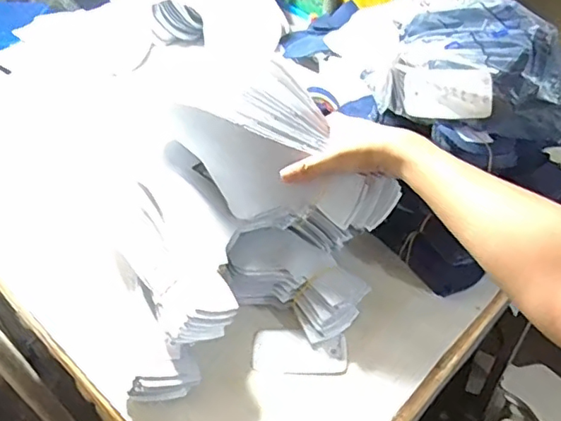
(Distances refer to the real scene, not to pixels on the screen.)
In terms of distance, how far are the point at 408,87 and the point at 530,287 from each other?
32.4 cm

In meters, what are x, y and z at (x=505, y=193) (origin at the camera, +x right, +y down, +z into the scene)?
(0.189, -0.014, 0.468)

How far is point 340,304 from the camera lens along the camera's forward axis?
1.992 feet

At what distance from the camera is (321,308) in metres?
0.618

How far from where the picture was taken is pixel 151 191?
697mm

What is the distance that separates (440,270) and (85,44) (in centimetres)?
78.5

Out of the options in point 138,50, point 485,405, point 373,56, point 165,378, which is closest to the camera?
point 165,378

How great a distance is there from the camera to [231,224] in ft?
2.091

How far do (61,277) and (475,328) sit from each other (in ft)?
1.582

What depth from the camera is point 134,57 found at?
1.057 m

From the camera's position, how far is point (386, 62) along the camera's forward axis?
0.672 metres

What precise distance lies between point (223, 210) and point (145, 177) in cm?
13.7

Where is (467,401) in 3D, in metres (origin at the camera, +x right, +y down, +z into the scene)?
(0.499, 0.511, 1.484)

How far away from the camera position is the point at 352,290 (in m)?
0.624

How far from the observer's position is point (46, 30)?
1.132 meters

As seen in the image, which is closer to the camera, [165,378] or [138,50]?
[165,378]

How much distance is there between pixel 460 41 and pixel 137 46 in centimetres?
66.8

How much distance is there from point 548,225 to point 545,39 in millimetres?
266

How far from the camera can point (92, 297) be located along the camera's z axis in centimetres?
63.3

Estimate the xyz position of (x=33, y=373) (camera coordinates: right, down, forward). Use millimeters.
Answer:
(-287, 189, 645)

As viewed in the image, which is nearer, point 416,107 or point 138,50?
point 416,107

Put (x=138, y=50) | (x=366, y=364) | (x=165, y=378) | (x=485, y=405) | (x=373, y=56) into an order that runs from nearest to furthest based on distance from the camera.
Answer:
1. (x=165, y=378)
2. (x=366, y=364)
3. (x=373, y=56)
4. (x=138, y=50)
5. (x=485, y=405)

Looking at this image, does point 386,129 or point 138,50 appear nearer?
point 386,129
